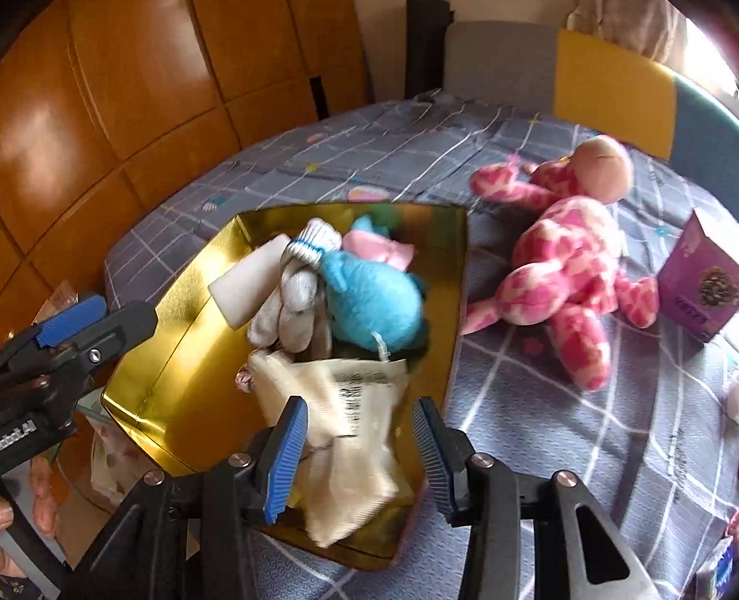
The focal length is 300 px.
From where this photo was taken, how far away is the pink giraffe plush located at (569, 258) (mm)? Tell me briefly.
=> It's 173 millimetres away.
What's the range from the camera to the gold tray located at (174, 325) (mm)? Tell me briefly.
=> I'd say 265 millimetres.
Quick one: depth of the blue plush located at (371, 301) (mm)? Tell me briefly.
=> The camera is 179 millimetres from the blue plush located at (371, 301).
